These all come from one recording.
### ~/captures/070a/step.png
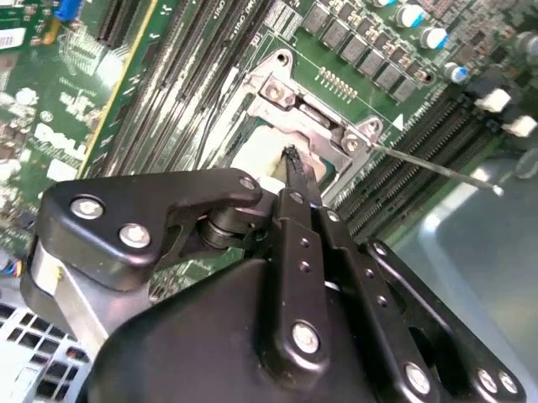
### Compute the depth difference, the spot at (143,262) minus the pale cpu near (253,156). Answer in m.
-0.100 m

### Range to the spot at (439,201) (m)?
0.192 m

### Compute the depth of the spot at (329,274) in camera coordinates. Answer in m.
0.106 m

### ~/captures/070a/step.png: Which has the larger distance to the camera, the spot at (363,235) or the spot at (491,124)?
the spot at (363,235)

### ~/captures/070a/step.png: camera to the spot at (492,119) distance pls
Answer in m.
0.153 m

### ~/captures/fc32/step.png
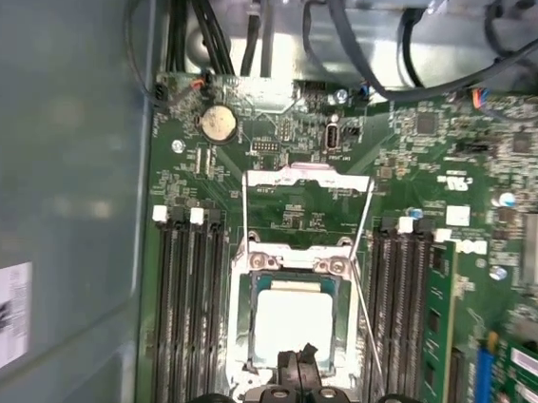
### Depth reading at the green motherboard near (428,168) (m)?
0.224 m

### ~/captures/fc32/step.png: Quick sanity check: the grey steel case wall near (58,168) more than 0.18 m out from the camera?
no

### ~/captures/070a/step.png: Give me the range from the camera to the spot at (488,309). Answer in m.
0.142 m

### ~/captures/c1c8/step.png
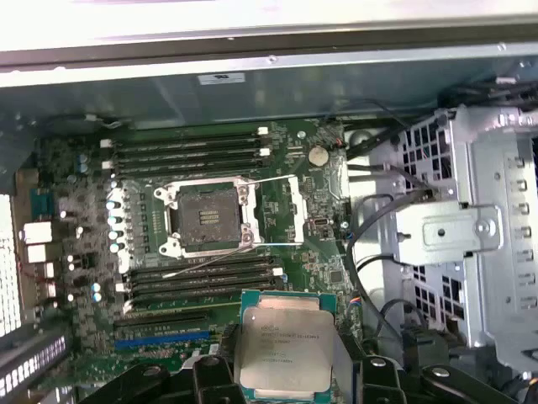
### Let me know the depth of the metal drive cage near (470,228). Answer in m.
0.265 m

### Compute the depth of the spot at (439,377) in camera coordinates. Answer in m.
0.103 m

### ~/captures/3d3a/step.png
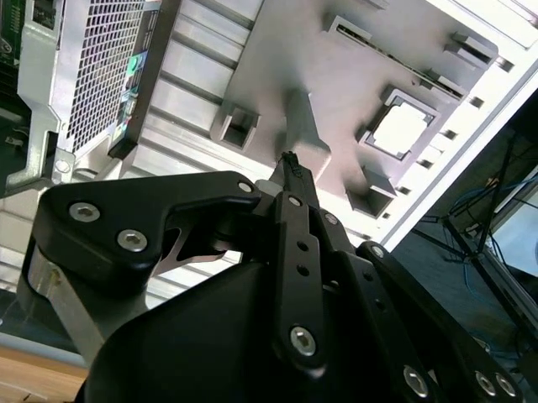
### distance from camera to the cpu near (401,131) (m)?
0.336 m

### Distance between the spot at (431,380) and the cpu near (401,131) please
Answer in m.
0.304 m

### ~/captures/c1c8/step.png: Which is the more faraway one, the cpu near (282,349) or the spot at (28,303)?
the spot at (28,303)

